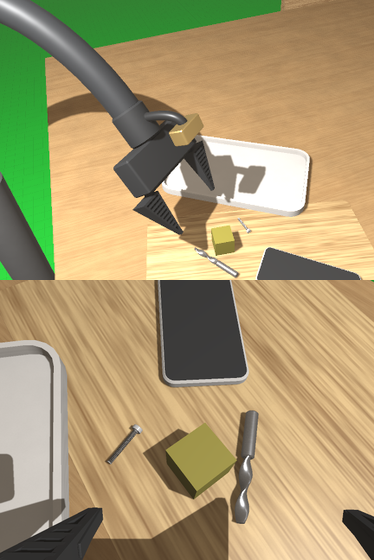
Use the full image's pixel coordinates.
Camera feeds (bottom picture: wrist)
tool tip to the bolt ... 4 in
the block distance along gripper axis ... 2 in
side shift to align with the drill bit ... 1 in right
